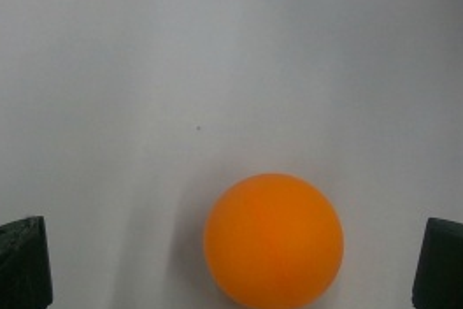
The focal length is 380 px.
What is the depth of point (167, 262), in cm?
12.9
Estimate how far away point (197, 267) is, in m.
0.13
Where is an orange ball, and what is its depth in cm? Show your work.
Location: (274, 230)
Edges: (204, 243), (342, 243)
Size in the image = 342 - 204 = 138 px
Actual size ~ 3.6 cm
Distance = focal length * actual size / size in the image = 380 * 3.6 / 138 = 9.9 cm
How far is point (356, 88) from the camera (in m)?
0.14
